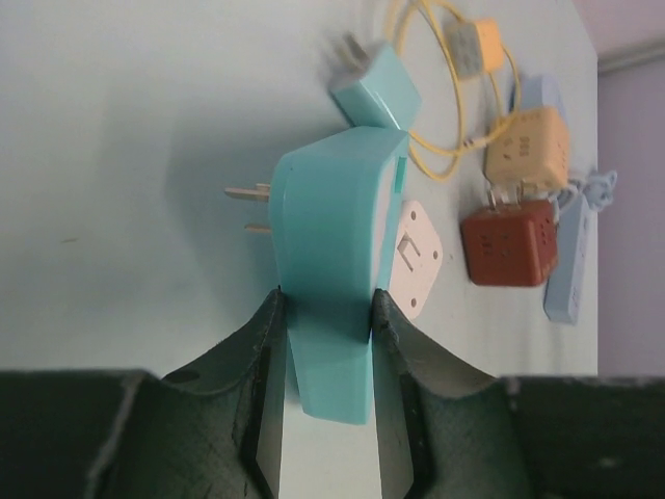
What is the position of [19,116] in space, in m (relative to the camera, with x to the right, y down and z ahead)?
(-0.095, -0.041, 0.121)

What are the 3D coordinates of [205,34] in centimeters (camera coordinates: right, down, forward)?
(-5.4, -8.9, 16.5)

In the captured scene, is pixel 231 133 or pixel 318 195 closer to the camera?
pixel 318 195

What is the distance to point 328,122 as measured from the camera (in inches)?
8.52

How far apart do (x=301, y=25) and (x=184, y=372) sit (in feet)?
0.612

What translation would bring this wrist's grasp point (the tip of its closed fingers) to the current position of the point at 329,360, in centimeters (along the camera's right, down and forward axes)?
(-0.1, 2.4, 1.0)

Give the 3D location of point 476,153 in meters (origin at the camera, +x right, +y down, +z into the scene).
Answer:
(0.121, -0.085, 0.348)

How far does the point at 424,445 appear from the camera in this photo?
0.061 m

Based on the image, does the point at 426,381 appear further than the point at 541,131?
No

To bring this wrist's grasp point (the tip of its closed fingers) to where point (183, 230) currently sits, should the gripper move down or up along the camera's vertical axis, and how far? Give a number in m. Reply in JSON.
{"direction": "up", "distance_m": 0.026}

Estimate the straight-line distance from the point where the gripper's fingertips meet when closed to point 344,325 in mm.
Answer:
10

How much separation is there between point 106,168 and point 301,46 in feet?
0.384

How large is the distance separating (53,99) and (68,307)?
66mm

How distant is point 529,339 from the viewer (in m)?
0.430

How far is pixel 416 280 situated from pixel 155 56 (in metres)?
0.186

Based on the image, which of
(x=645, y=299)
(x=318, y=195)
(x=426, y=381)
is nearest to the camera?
(x=426, y=381)

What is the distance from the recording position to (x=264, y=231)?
0.175m

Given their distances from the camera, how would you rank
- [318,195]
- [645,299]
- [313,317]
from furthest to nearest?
[645,299] → [313,317] → [318,195]

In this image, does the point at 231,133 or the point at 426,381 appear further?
the point at 231,133

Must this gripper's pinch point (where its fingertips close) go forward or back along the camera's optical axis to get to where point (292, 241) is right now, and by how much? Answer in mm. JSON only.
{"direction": "back", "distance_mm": 21}

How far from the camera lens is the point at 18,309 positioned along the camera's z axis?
0.392 ft

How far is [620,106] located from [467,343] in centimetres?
71.9

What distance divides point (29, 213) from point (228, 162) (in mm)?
73

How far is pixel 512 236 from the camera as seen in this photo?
11.88 inches

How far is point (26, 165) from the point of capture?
0.399ft

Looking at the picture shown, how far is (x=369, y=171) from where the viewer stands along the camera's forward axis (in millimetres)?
122

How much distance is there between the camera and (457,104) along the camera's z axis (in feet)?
1.059
